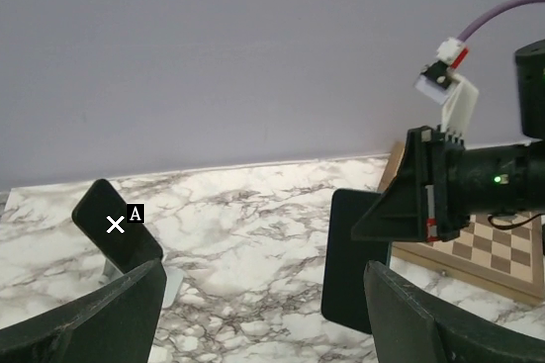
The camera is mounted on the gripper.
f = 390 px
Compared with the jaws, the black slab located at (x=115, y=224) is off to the left.
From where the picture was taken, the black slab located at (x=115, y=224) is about 47.7 cm away.
